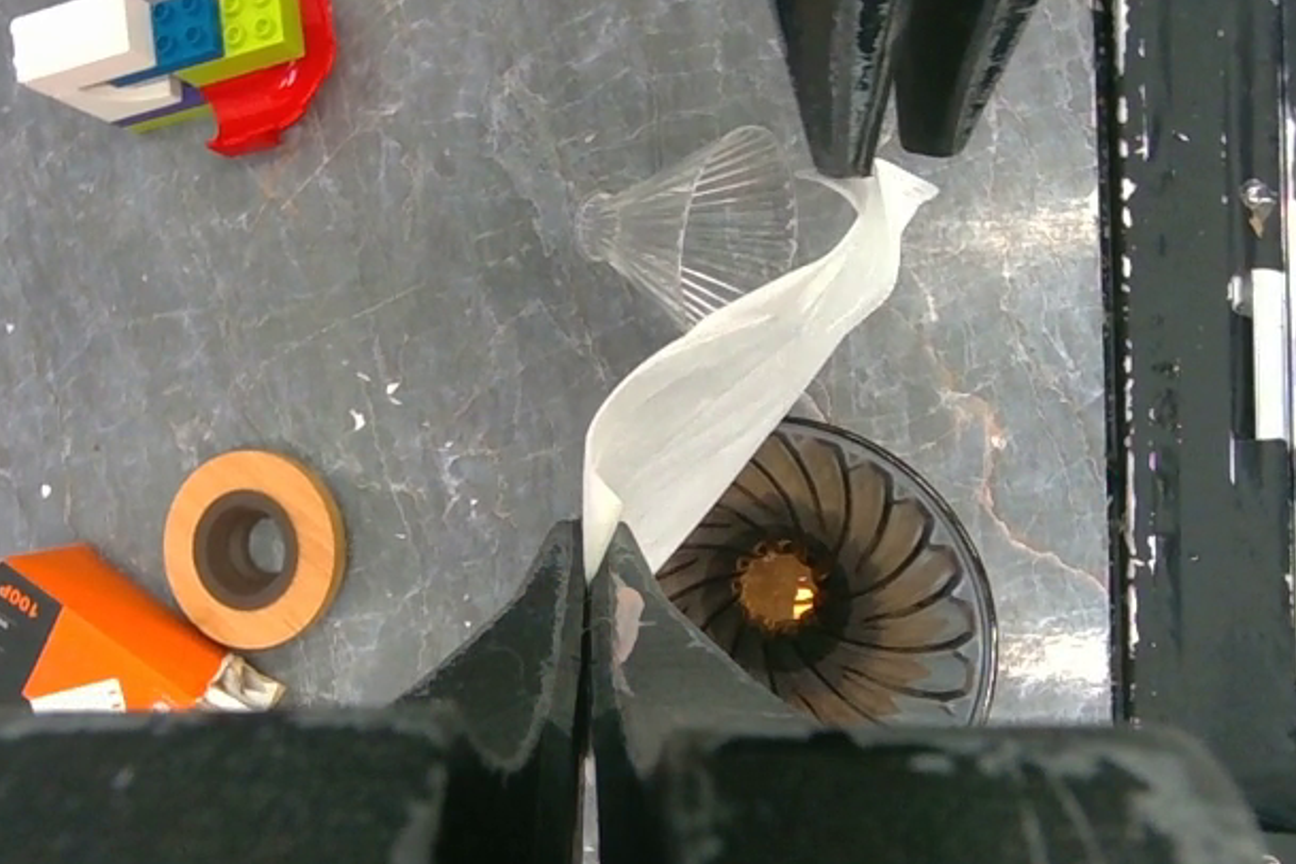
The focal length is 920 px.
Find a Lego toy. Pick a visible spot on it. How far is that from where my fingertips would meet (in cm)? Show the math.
Where the fingertips would meet: pixel (589, 537), depth ≈ 14.9 cm
Lego toy: pixel (226, 52), depth ≈ 44.3 cm
Forward = object depth − fingertip depth = 44.3 − 14.9 = 29.4 cm
Right of the fingertips ≈ -18.0 cm
Down from the fingertips ≈ -19.8 cm
Total distance = √(forward² + right² + down²) = √(29.4² + (-18.0)² + (-19.8)²) = 39.8 cm
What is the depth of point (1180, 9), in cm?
38.3
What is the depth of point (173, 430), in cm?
50.3
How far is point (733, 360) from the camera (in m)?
0.145
